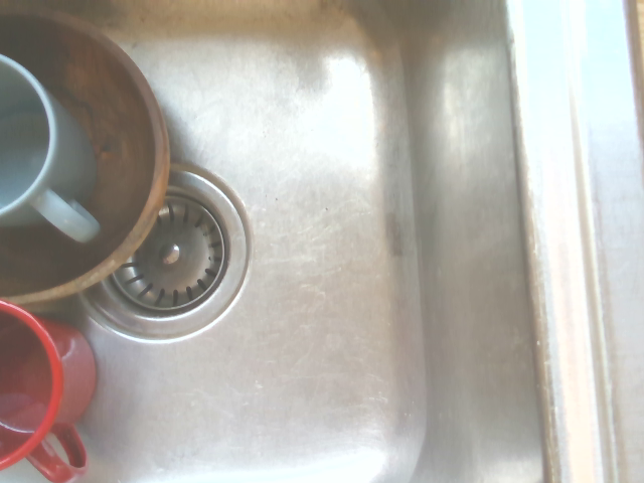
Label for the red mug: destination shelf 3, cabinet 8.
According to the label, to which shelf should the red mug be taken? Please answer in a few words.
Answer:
Shelf 3
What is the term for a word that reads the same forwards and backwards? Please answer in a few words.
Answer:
A palindrome
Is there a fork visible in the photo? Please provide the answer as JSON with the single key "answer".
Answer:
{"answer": "no"}
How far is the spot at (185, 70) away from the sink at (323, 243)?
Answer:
Close to 141 mm.
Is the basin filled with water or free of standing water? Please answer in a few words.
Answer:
Free of standing water
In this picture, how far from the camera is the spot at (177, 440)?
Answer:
Around 378 mm.
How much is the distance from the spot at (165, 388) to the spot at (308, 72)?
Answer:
I get 219 mm.
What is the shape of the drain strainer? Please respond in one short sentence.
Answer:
The drain strainer is circular.
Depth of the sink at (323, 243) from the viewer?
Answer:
The depth is 389 mm.
